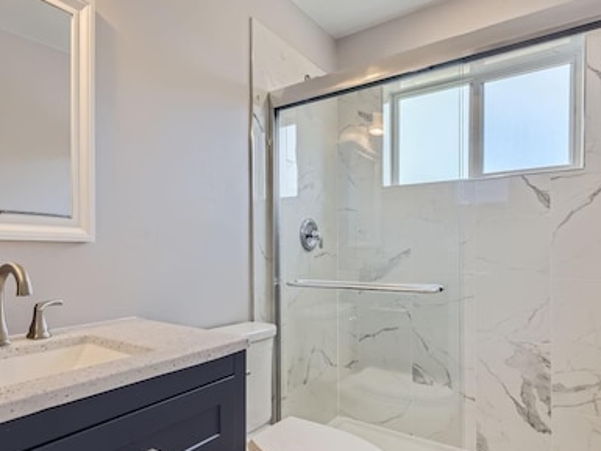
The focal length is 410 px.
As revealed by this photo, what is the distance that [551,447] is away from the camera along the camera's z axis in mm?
2145

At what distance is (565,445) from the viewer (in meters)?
2.13

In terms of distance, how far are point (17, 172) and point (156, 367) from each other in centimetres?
70

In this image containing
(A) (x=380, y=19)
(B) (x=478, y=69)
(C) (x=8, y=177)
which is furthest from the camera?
(A) (x=380, y=19)

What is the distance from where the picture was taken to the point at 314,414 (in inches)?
87.3

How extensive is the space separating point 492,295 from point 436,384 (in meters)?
0.53

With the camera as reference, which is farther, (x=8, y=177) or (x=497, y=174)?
(x=497, y=174)

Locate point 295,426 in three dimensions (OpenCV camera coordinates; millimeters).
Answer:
(-27, 747, 1507)

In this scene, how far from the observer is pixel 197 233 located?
62.2 inches

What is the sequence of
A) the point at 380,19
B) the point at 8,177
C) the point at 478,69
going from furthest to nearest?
the point at 380,19 > the point at 478,69 > the point at 8,177

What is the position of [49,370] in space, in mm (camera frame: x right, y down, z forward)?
(-632, 365, 921)

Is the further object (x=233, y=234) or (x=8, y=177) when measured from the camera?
(x=233, y=234)

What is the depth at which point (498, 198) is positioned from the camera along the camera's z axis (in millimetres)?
2317

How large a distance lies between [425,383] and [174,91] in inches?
72.6

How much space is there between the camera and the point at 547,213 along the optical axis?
2.23m

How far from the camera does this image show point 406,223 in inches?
93.1

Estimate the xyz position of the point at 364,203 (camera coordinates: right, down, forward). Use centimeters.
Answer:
(33, -11, 244)

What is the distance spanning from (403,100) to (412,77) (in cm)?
31

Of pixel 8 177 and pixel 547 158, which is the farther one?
pixel 547 158

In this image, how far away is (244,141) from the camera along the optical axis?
1.89 meters

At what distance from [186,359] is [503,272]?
1887mm

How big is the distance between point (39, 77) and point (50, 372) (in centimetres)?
82

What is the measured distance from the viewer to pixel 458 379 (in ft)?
7.39
